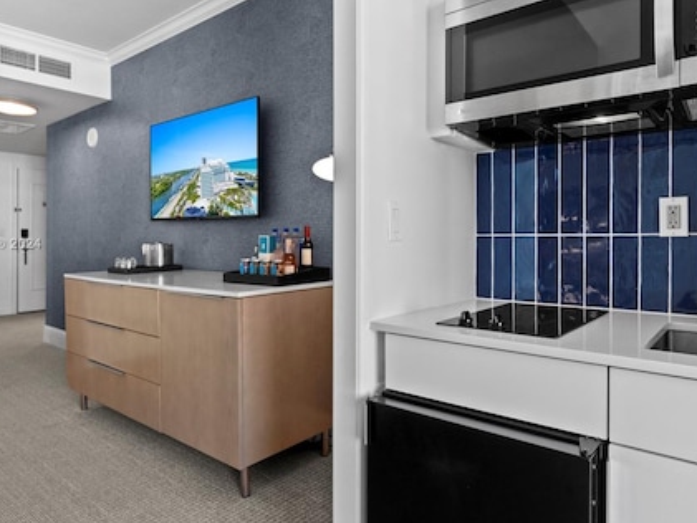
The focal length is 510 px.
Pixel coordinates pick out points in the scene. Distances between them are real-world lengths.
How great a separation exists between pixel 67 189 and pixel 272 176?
2.99m

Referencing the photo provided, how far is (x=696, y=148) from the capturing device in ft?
4.82

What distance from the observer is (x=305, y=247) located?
2.65m

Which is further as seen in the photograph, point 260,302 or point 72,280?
point 72,280

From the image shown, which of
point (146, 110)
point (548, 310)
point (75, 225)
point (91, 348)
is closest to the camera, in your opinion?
point (548, 310)

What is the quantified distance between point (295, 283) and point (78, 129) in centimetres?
356

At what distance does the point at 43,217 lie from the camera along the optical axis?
7567 millimetres

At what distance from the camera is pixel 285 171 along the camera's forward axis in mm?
2936

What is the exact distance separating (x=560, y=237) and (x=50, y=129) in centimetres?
528

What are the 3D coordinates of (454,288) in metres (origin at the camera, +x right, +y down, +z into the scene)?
(0.37, 0.09, 1.81)

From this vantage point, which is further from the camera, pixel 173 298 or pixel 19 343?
pixel 19 343

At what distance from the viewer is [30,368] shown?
14.1ft

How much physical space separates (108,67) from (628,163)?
4.23 meters

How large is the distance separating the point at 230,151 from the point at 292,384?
1.54 metres

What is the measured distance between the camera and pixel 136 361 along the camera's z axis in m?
2.71

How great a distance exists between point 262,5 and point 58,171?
10.5 ft

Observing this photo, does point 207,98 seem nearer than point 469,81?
No

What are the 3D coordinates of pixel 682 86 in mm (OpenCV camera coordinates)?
(771, -403, 1152)

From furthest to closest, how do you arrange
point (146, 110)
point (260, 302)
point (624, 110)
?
point (146, 110)
point (260, 302)
point (624, 110)

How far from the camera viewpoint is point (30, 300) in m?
7.49

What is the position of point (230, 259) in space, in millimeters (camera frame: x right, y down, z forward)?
(-754, -20, 3311)

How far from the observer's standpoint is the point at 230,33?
3249mm

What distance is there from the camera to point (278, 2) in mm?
2949
